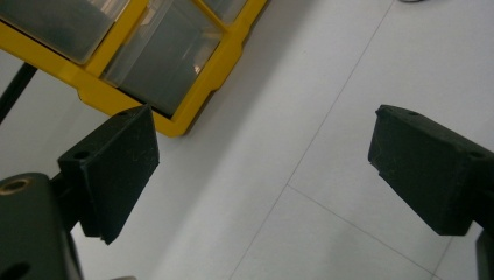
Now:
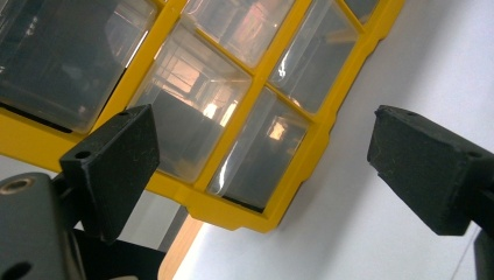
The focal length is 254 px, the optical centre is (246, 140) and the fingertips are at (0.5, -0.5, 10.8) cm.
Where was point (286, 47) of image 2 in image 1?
out of view
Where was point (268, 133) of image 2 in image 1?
[174, 36]
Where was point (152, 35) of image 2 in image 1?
out of view
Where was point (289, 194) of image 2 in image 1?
[197, 101]
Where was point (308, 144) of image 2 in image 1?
[218, 52]
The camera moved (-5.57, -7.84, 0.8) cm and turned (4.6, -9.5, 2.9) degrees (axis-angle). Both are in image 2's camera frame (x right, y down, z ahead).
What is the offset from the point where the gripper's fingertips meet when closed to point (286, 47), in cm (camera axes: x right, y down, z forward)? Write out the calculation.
Match in image 1: out of view, so can't triangulate
Depth ≈ 24.4 cm
Right of the camera = (x - centre x) × depth / focal length = (286 - 246) × 24.4 / 254 = 3.8 cm
Down from the camera = (y - centre y) × depth / focal length = (47 - 140) × 24.4 / 254 = -8.9 cm
Offset = (right, down, depth) - fingertips = (3.8, -8.9, 24.4) - (0.5, -0.5, 10.8) = (3.3, -8.4, 13.6) cm
Between the fingers? no
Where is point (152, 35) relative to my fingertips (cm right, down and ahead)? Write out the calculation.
Match in image 1: out of view, so can't triangulate
Depth ≈ 19.0 cm
Right of the camera ≈ -7.2 cm
Down from the camera ≈ -7.9 cm
Offset = (right, down, depth) - fingertips = (-7.2, -7.9, 19.0) - (0.5, -0.5, 10.8) = (-7.7, -7.4, 8.2) cm
Between the fingers? no
